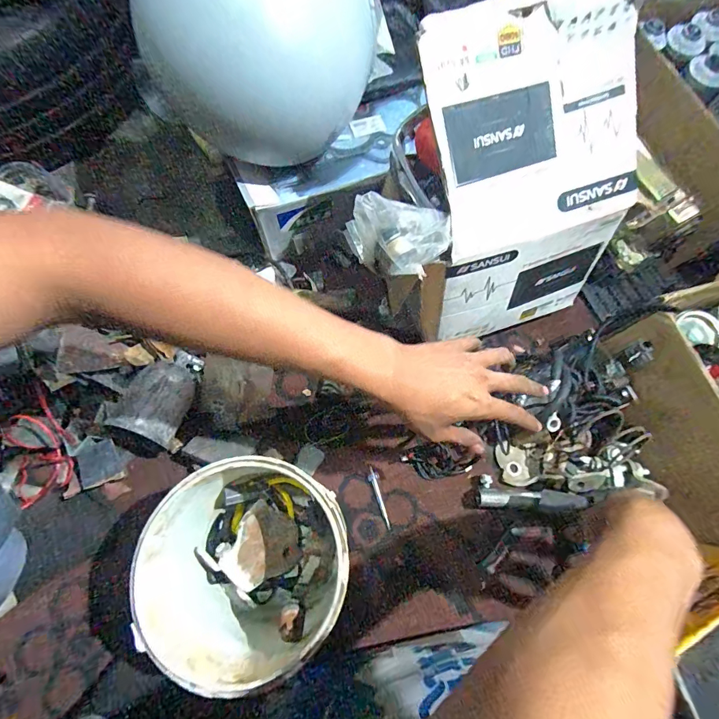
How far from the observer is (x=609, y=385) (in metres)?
0.49

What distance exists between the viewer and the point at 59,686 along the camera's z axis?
17.40 inches

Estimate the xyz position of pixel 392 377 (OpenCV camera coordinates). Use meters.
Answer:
(0.028, 0.015, 0.329)

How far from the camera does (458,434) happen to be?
0.38 meters

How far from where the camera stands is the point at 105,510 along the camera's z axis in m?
0.52

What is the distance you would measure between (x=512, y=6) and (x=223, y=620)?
26.45 inches

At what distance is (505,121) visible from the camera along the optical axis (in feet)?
1.26

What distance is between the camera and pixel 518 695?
0.564 ft

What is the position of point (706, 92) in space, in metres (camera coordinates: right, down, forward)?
(0.558, -0.430, 0.631)

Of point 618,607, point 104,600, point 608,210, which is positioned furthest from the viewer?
point 104,600

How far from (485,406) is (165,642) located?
33.7 centimetres

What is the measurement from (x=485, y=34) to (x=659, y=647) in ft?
1.55

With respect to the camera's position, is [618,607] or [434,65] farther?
[434,65]

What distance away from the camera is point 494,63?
367 mm

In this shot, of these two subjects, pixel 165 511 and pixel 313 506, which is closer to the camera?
pixel 165 511

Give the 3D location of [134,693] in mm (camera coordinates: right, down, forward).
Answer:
(-245, 364, 428)

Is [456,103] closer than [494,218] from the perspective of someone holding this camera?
Yes

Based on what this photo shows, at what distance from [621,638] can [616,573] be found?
0.129ft

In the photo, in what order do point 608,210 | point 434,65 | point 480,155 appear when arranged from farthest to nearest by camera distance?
point 608,210, point 480,155, point 434,65

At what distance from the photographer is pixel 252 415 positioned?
0.55 metres

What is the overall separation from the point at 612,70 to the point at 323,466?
55.3 cm

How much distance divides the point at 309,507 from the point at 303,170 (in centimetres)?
47.3

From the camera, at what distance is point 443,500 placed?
0.53m
